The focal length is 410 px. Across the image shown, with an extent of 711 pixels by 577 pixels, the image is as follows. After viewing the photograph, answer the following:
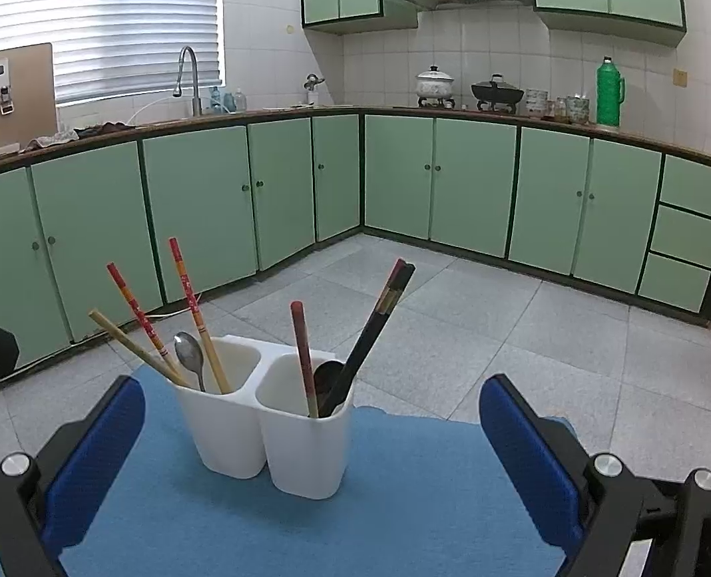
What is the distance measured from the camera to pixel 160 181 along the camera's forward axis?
4.532ft

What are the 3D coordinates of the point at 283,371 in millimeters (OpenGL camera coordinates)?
(-61, -71, -341)

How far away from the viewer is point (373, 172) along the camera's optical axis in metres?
2.355

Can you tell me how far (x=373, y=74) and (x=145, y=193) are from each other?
1.970 meters

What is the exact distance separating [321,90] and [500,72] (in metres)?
1.204

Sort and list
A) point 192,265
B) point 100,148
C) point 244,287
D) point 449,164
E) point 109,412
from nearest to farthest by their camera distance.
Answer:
point 109,412
point 100,148
point 192,265
point 244,287
point 449,164

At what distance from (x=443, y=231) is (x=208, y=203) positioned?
1265 mm

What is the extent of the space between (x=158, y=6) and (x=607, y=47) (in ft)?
7.994

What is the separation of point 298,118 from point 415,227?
908 mm

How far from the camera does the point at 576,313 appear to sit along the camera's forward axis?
1.639 meters

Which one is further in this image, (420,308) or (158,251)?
(420,308)

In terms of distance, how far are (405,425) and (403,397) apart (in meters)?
0.801

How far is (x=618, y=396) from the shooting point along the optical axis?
114.6 cm

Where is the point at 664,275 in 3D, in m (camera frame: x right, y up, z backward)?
(1.466, 0.039, -1.519)

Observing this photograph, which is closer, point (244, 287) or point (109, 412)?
point (109, 412)

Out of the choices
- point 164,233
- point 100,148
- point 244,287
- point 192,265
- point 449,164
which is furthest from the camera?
point 449,164

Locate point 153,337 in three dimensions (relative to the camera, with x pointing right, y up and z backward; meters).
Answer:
(-0.164, -0.042, -0.305)

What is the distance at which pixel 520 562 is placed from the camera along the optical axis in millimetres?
271

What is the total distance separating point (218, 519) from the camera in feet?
1.016

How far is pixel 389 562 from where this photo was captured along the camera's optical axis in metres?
0.283

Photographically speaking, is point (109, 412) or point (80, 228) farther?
point (80, 228)

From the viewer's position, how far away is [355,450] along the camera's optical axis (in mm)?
399

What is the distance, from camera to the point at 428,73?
209.9 centimetres
